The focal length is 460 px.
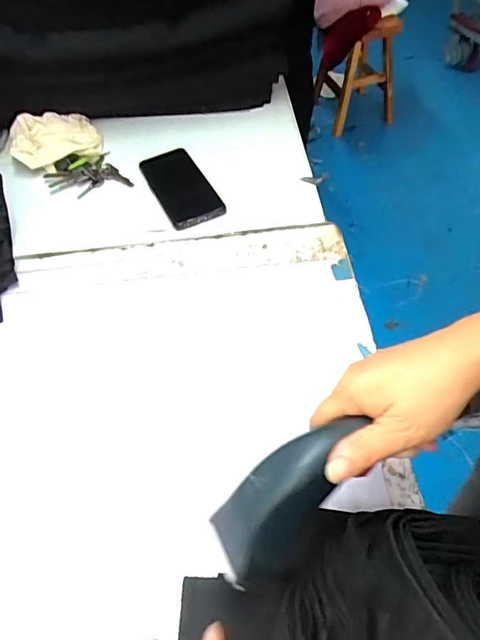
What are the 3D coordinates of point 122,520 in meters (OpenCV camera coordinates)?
(-0.138, 0.236, 0.543)

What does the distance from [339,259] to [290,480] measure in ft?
1.09

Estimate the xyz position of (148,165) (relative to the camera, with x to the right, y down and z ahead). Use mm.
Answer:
(-141, -237, 708)

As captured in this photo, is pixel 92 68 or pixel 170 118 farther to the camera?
pixel 170 118

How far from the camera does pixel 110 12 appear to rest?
0.66 m

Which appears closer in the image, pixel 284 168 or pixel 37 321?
pixel 37 321

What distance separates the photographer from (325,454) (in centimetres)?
31.1

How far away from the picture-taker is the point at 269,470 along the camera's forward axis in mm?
309

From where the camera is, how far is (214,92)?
29.77 inches

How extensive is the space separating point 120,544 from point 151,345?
234 mm

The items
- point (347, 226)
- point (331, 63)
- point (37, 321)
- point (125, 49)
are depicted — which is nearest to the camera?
point (37, 321)

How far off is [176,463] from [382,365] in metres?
0.34

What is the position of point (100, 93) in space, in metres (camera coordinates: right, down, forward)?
(-0.224, -0.362, 0.737)

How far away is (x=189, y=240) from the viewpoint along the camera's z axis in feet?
1.98

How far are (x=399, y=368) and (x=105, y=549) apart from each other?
41.9cm

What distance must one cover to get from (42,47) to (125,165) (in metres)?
0.19

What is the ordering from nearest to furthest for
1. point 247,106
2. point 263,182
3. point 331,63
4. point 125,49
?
1. point 125,49
2. point 247,106
3. point 263,182
4. point 331,63

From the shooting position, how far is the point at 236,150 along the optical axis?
0.85 metres

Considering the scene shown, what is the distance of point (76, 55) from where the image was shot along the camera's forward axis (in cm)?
67.6

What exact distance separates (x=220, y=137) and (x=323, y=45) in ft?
5.44

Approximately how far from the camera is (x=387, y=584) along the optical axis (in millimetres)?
271

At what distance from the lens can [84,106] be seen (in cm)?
77.1
